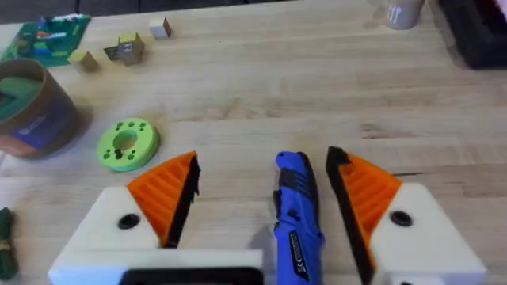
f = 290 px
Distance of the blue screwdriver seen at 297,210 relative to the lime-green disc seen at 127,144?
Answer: Approx. 0.286 m
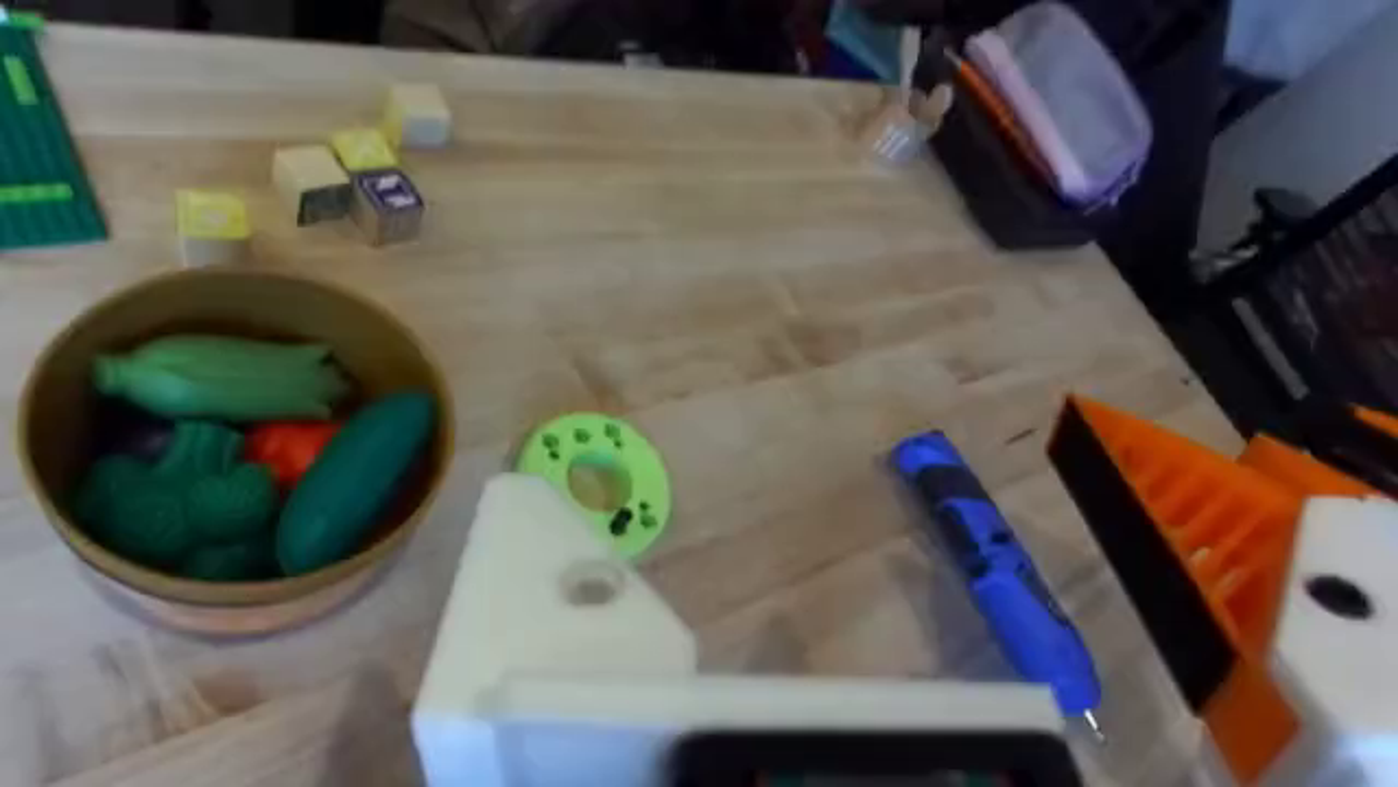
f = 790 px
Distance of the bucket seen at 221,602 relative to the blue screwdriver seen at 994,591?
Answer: Approx. 0.436 m
